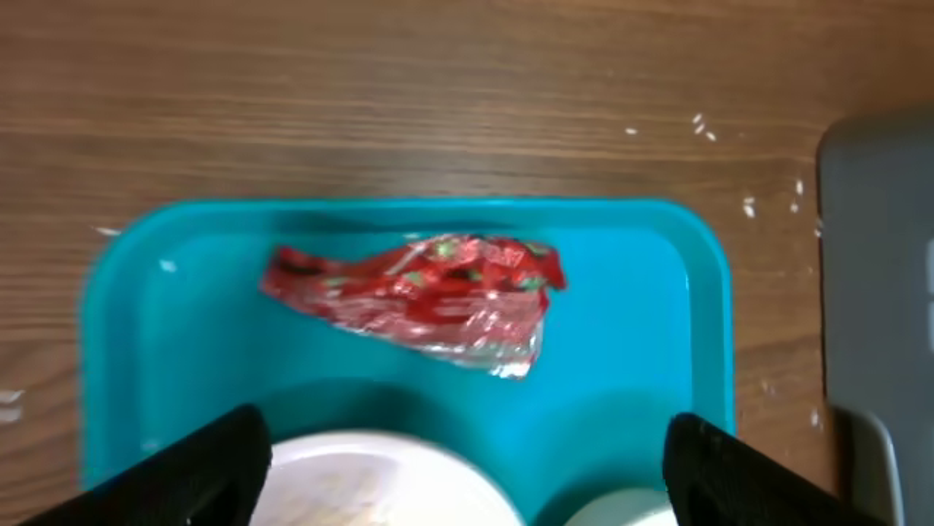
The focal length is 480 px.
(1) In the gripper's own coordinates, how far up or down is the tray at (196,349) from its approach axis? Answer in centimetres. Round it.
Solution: down: 6 centimeters
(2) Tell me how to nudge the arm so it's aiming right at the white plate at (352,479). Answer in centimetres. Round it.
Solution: left: 5 centimeters, then down: 11 centimeters
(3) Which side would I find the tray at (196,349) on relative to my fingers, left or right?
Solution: left
